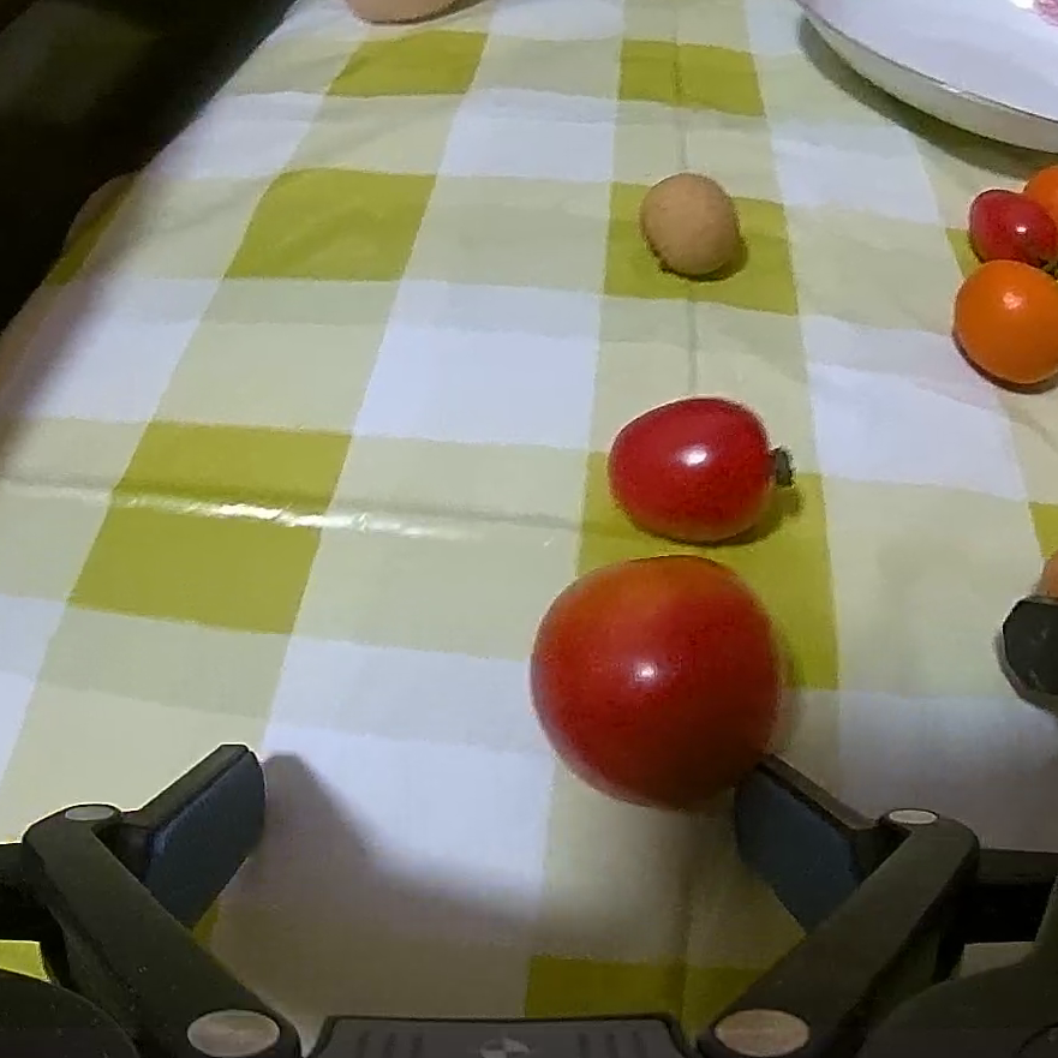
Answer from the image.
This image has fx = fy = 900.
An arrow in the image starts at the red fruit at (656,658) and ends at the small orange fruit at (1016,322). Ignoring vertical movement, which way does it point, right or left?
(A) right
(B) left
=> (A) right
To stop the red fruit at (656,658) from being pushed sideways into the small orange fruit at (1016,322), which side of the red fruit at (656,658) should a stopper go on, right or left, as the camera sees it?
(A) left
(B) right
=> (B) right
